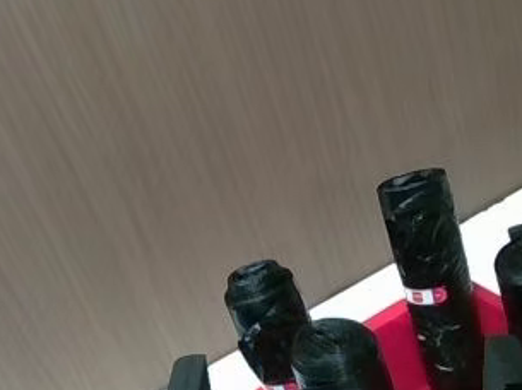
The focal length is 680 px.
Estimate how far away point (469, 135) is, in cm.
68.5
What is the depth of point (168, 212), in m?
0.560
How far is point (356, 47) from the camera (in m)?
0.609
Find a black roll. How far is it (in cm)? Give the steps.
Pixel: (416, 199)
Opposite edges: (408, 302), (471, 286)
Size in the image = sqrt((471 - 408)^2 + (302 - 286)^2) = 65 px
True size: about 4.3 cm
Depth = focal length * true size / size in the image = 680 * 4.3 / 65 = 45.0 cm
